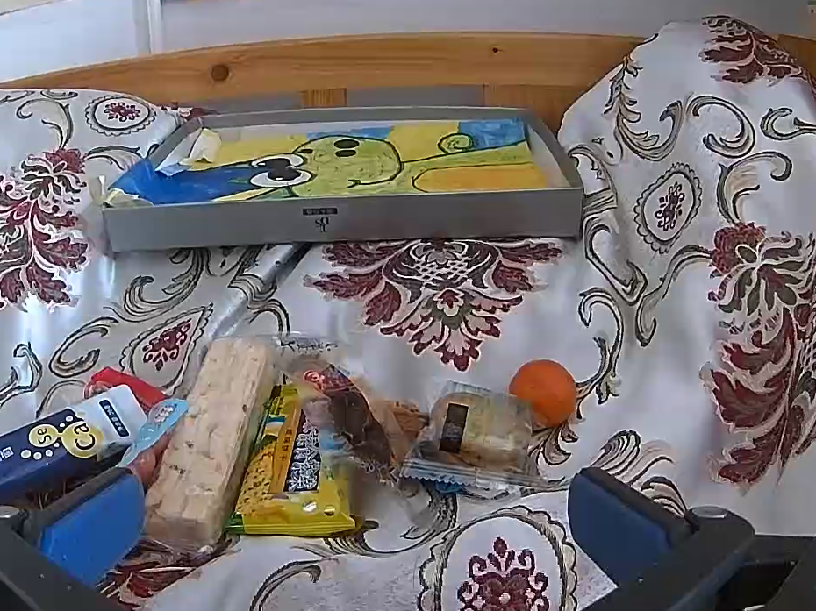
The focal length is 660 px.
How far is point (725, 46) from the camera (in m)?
0.45
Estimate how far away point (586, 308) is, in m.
0.38
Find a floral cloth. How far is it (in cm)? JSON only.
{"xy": [784, 334], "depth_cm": 28.7}
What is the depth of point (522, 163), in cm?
58.4
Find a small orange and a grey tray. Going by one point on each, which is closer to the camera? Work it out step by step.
Small orange: pixel (546, 386), depth ≈ 33.2 cm
Grey tray: pixel (550, 212), depth ≈ 43.4 cm
Compare the depths: 33.2 < 43.4
Answer: small orange
